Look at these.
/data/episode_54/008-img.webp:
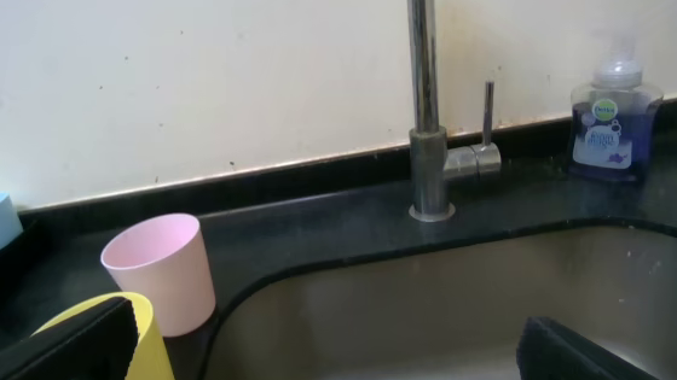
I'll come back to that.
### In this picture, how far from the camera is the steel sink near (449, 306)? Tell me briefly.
Estimated at 16.8 inches.

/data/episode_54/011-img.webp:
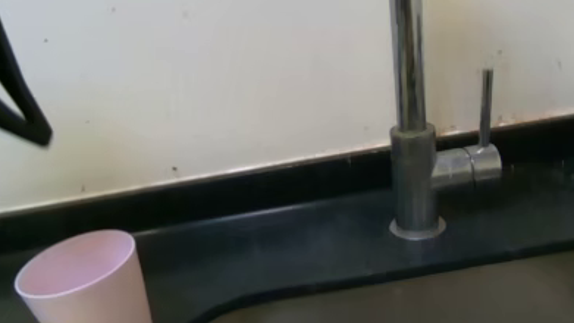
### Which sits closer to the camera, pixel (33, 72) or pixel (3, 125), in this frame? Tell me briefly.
Should be pixel (3, 125).

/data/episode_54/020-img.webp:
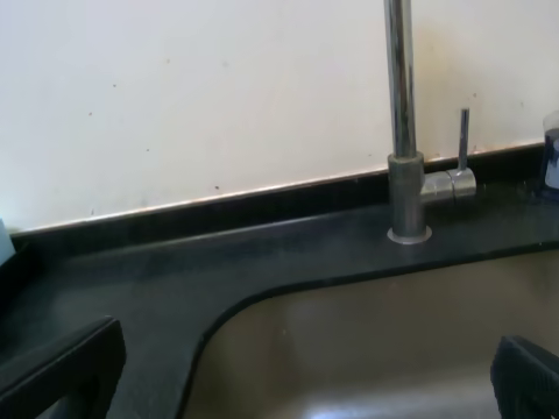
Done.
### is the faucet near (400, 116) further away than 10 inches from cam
Yes

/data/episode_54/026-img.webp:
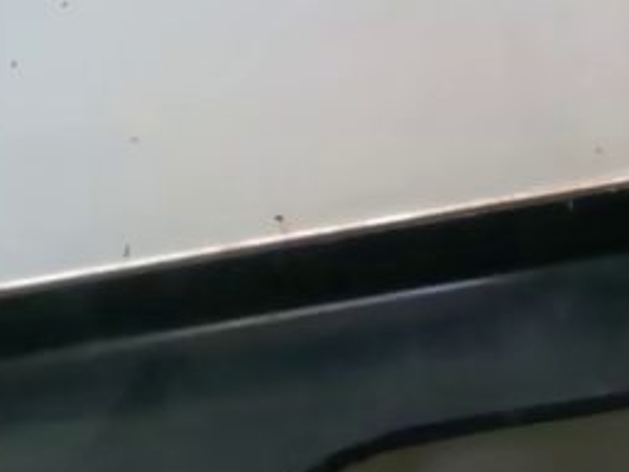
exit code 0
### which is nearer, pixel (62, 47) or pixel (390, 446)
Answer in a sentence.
Pixel (390, 446) is the nearer one.

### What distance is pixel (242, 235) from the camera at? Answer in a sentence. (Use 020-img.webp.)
I'd estimate 19.9 inches.

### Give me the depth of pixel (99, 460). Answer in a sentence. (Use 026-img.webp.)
I'd say 17.2 inches.

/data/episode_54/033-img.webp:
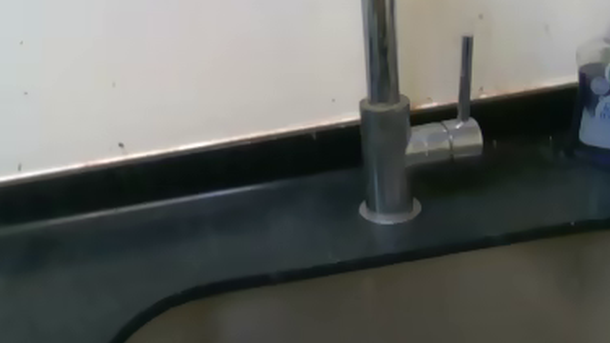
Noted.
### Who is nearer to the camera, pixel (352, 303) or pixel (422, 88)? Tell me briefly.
Looks like pixel (352, 303).

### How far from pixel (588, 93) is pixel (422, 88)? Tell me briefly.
Looks like 5.5 inches.

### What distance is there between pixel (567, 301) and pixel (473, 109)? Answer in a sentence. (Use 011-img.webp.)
My estimate is 8.3 inches.

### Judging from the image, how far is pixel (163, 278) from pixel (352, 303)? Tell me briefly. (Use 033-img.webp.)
Straight line: 5.7 inches.

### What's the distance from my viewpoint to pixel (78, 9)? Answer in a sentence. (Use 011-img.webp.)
I'd say 17.6 inches.

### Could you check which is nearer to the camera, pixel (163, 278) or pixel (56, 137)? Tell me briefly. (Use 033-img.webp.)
Closer: pixel (163, 278)

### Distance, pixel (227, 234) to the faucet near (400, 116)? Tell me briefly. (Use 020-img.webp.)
Estimated: 10.4 inches.

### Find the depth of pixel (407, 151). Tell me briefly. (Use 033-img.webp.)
16.8 inches from the camera.

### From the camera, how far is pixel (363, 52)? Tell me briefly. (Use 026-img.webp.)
Roughly 18.5 inches from the viewpoint.

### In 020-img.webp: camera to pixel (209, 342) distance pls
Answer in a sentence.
That's 14.0 inches.

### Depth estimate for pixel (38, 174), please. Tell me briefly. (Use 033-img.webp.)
About 18.7 inches from the camera.

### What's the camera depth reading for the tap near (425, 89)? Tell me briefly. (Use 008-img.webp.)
Approximately 15.3 inches.

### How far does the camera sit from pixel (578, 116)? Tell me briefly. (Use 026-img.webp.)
Depth: 18.2 inches.

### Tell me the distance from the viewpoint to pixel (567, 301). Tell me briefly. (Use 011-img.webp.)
Close to 15.9 inches.

